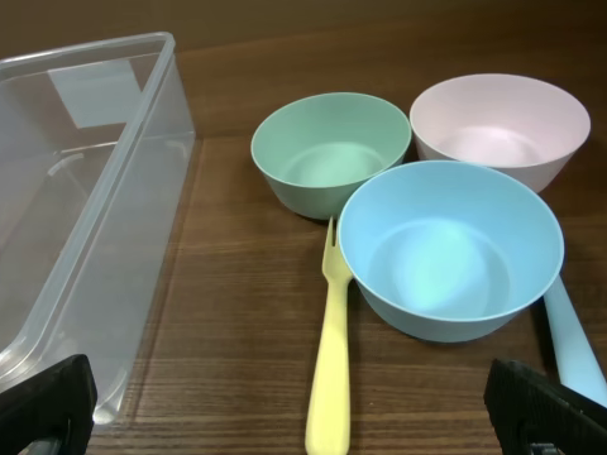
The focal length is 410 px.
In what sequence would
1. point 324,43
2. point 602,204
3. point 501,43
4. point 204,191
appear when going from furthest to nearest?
1. point 324,43
2. point 501,43
3. point 204,191
4. point 602,204

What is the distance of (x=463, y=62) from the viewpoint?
44.3 centimetres

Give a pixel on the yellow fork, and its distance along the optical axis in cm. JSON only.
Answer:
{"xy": [333, 341], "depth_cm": 23.2}

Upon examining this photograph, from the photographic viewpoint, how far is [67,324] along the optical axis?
184mm

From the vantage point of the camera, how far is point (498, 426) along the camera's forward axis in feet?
0.301

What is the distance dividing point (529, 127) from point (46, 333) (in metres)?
0.355

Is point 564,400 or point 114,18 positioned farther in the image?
point 114,18

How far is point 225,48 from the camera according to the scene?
554mm

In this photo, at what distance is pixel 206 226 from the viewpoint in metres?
0.323

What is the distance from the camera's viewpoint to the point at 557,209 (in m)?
0.287

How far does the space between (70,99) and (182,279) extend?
23.1cm

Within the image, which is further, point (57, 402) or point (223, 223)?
point (223, 223)

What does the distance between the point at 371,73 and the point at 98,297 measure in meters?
0.364

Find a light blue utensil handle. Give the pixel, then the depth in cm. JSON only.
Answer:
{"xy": [577, 354], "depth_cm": 21.0}

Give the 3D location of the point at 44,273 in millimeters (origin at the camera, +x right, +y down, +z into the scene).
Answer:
(-200, 36, 314)

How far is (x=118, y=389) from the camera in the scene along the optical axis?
232 millimetres

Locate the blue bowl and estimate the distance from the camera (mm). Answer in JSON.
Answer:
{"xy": [450, 258], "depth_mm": 270}

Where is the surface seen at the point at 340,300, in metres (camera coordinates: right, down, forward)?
(0.023, 0.044, 0.251)

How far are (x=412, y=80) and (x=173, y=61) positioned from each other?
243 mm

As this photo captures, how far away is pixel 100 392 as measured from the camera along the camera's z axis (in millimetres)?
214
